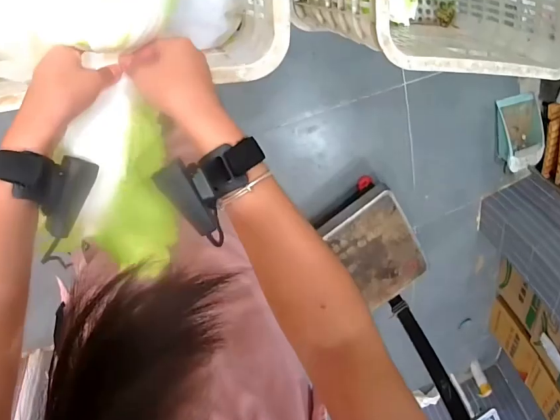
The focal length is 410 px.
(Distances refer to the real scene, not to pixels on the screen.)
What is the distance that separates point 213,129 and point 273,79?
37.14 inches

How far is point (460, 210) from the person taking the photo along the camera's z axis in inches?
67.22

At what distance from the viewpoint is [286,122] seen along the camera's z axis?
127.6 cm

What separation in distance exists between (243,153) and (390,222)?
114.9cm

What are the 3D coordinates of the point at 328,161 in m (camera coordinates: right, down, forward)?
(0.166, -0.159, 1.369)

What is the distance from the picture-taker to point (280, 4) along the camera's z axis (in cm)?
38.8

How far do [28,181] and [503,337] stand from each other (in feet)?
9.51

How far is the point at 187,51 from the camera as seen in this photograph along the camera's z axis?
1.099ft

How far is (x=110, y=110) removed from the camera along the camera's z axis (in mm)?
353

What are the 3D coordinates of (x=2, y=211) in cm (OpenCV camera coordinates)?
(-18.9, 0.2, 23.3)

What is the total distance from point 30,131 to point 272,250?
0.21 metres

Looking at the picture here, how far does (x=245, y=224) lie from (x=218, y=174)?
0.149 ft

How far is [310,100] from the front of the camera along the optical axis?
125.6cm

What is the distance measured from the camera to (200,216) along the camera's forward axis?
0.35 meters

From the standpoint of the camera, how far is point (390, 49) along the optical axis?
44.6cm

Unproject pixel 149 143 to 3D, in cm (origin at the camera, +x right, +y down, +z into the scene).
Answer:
(-12.0, -6.3, 36.2)

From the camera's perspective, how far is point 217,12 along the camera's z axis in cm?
42.0
